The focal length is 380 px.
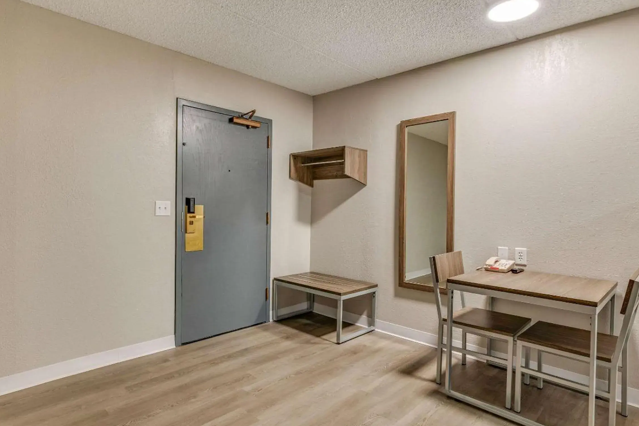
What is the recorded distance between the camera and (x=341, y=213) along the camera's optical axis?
154 inches

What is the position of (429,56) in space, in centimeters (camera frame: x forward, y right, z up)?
(307, 88, 126)

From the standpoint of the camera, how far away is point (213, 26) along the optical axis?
2.60 m

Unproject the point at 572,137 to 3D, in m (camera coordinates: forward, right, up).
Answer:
(2.56, 1.67, 0.50)

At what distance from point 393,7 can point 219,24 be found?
1161 mm

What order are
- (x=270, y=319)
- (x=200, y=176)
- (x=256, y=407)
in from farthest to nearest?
(x=270, y=319) → (x=200, y=176) → (x=256, y=407)

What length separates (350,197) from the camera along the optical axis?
12.6 feet

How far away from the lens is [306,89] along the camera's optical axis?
13.0 ft

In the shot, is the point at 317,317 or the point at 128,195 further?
the point at 317,317

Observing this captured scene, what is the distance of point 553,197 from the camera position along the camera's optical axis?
263 centimetres

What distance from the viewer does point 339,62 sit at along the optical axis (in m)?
3.23

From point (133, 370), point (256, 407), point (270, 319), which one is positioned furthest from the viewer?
point (270, 319)

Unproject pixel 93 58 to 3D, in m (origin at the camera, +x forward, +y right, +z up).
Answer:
(2.60, -1.58, 1.08)

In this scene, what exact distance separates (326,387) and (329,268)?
1657 mm

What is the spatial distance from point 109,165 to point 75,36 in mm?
877

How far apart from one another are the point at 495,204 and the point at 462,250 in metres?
0.44

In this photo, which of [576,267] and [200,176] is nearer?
[576,267]

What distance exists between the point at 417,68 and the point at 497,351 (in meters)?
2.40

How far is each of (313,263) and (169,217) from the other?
5.67 feet

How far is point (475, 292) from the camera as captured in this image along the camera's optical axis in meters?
2.26

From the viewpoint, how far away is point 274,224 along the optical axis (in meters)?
3.85

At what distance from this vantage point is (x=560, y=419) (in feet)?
6.98

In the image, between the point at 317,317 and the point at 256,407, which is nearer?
the point at 256,407
